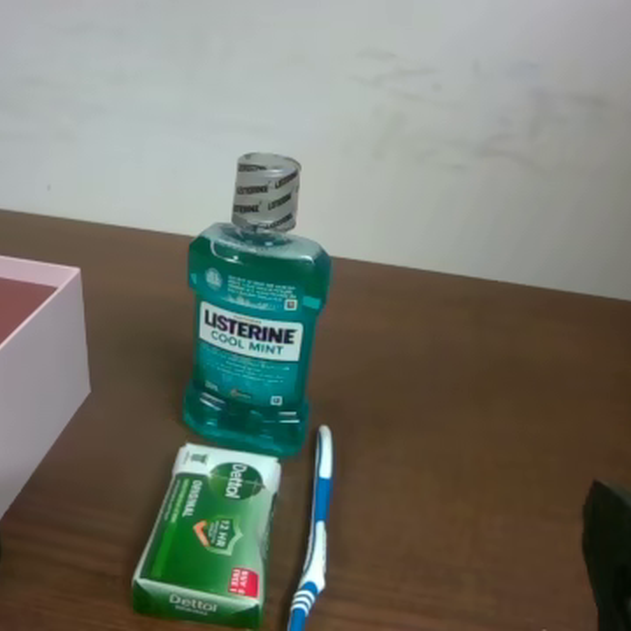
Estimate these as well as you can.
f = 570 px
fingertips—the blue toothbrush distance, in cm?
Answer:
Around 19.1 cm
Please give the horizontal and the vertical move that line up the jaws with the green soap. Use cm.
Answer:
3.0 cm left; 13.3 cm down
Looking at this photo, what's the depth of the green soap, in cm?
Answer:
Around 24.7 cm
